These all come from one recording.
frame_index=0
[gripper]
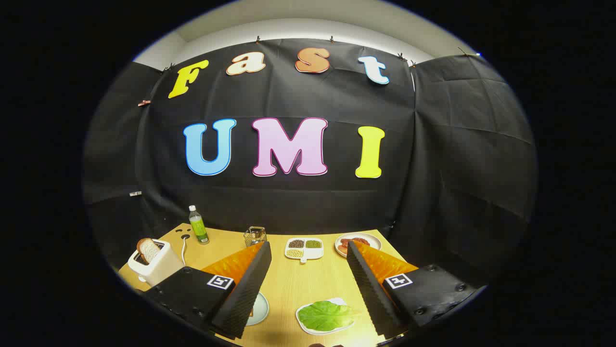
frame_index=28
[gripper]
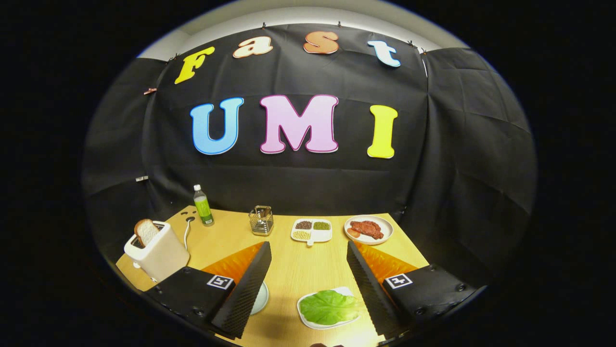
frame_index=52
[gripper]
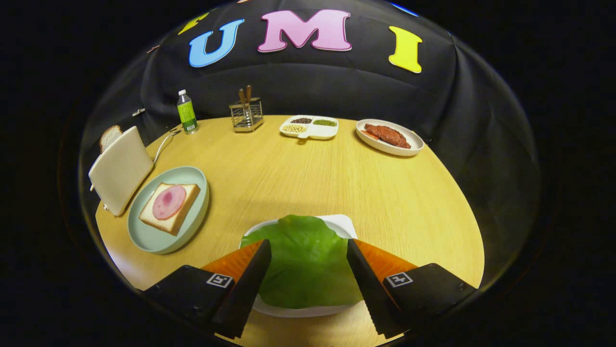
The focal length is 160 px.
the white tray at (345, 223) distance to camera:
19.1 cm
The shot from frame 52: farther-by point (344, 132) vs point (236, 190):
19.2 cm
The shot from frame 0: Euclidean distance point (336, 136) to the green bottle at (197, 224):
81.6 cm
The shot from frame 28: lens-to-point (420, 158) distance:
75.7 cm
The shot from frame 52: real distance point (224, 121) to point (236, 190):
49.1 cm
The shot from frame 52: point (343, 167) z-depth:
30.5 cm
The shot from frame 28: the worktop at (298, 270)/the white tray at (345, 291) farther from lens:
the worktop
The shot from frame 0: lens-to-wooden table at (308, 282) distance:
40.9 cm
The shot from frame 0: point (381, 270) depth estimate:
8.5 cm
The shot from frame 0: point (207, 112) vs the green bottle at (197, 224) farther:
point (207, 112)
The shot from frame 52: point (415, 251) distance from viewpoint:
15.3 cm
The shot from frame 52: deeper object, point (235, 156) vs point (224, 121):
point (224, 121)
